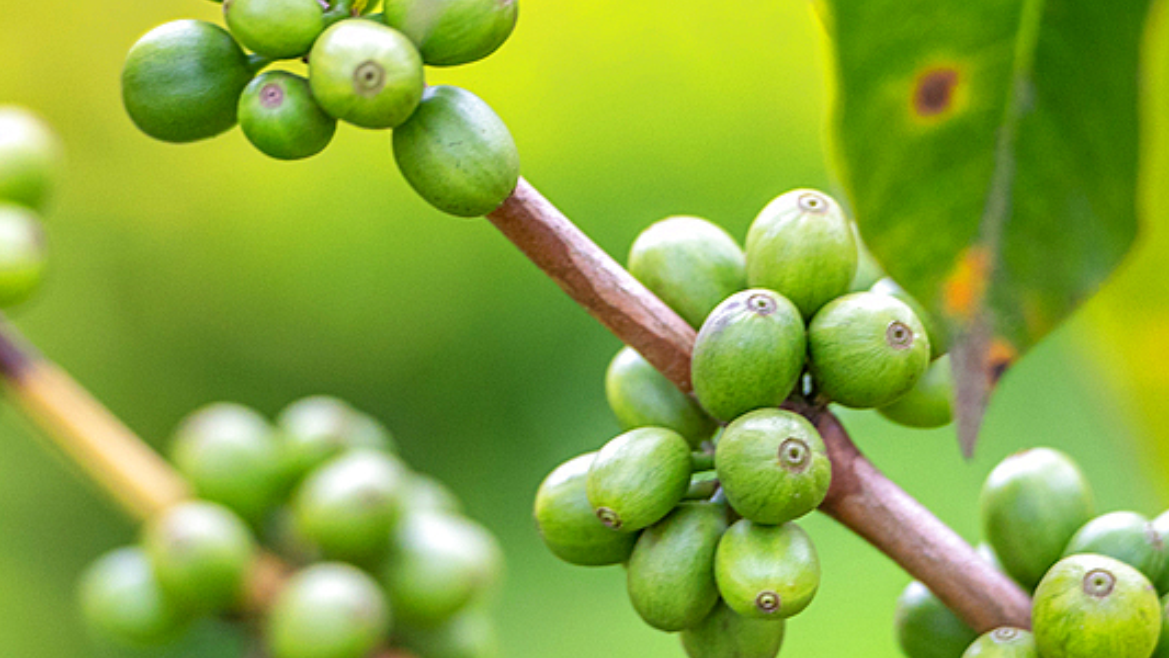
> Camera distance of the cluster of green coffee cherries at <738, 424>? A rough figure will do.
225 millimetres
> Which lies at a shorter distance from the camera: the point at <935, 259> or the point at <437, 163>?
the point at <437, 163>
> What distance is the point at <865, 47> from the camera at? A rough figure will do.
258 millimetres
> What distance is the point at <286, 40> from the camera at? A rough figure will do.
226 millimetres
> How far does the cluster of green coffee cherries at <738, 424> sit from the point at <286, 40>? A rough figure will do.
54 millimetres
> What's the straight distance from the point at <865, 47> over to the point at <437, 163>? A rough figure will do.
57 millimetres
